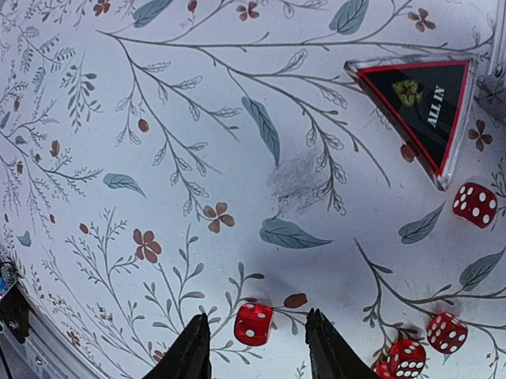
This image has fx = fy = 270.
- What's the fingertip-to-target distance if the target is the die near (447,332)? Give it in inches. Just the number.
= 3.5
